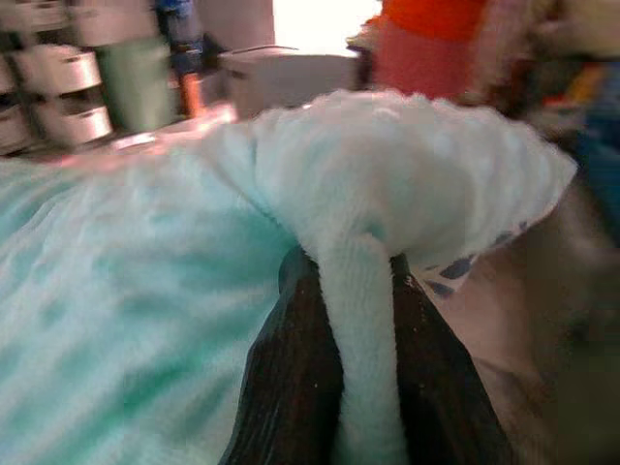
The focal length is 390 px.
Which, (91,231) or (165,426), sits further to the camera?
(91,231)

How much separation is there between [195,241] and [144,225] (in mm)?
16

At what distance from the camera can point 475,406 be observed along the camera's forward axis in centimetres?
5.5

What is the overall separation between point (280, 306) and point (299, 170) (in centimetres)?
3.4

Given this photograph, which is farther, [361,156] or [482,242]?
[482,242]

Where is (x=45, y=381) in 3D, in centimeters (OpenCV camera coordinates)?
(-6.0, 3.4, 8.9)

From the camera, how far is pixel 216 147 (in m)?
0.119

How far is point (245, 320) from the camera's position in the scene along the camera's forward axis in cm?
9.5

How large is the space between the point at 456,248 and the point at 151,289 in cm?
8.4

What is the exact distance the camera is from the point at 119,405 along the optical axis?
8.1 cm

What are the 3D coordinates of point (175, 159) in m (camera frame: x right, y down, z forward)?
(-0.041, -0.022, 0.121)

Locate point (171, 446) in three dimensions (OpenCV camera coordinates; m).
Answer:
(-0.027, 0.042, 0.076)

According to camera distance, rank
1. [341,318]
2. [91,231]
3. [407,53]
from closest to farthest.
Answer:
1. [341,318]
2. [91,231]
3. [407,53]

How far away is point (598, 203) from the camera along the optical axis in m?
0.852

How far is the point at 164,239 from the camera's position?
0.102 m

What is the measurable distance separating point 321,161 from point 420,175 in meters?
0.027

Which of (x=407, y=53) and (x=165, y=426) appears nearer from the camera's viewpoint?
(x=165, y=426)

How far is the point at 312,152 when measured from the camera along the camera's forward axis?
88 millimetres

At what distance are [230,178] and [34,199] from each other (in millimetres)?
91

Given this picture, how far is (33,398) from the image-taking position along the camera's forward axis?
0.292 ft

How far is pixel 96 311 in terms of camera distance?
0.093 meters

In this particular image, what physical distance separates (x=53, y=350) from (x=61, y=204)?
2.41 inches

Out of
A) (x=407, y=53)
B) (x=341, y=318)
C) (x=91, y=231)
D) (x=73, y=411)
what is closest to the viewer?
(x=341, y=318)
